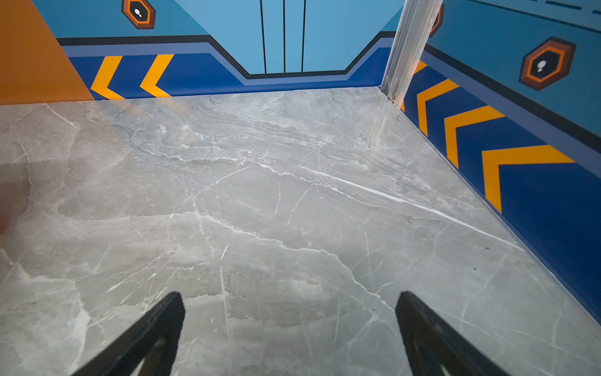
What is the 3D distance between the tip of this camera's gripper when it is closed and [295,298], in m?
0.08

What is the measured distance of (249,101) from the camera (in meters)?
0.37

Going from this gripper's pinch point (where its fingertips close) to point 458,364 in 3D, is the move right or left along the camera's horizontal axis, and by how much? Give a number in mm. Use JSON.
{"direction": "right", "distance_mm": 48}

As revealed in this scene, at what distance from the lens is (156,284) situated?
6.71 inches

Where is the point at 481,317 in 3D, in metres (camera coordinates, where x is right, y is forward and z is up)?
(0.144, 0.162, -0.097)

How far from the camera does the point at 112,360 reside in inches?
2.40

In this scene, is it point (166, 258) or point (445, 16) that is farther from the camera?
point (445, 16)

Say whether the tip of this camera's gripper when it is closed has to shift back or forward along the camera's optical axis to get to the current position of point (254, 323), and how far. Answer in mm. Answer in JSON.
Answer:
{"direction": "forward", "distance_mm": 62}

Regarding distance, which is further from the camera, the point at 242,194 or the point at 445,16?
the point at 445,16

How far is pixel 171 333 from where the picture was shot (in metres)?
0.09

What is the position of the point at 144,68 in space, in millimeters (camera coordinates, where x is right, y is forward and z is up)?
(-265, 373, 190)

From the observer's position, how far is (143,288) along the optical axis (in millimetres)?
168

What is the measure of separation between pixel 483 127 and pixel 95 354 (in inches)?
18.15

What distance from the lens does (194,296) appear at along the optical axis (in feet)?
0.55

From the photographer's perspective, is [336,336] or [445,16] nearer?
[336,336]

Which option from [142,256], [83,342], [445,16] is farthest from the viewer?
[445,16]

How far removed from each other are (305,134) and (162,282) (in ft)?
0.76

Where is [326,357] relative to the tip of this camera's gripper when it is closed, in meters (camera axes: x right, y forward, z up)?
(0.023, 0.050, -0.061)

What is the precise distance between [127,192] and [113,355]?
21.7 centimetres

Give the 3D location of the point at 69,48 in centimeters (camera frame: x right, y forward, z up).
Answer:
(-36.1, 33.8, 20.2)

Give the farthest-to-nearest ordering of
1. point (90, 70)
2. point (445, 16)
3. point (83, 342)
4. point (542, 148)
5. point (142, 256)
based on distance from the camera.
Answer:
point (90, 70), point (445, 16), point (542, 148), point (142, 256), point (83, 342)

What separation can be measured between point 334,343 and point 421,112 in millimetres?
405

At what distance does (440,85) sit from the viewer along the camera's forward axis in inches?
13.94

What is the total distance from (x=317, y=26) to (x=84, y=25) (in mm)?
369

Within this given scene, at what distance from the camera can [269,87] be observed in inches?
16.96

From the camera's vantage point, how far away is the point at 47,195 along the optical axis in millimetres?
227

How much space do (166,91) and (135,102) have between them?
0.06m
